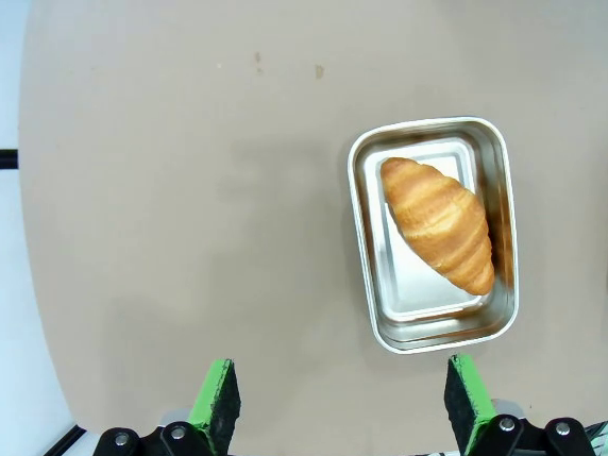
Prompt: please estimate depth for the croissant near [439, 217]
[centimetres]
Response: ~29.2 cm

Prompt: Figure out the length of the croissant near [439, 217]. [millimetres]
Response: ~129 mm

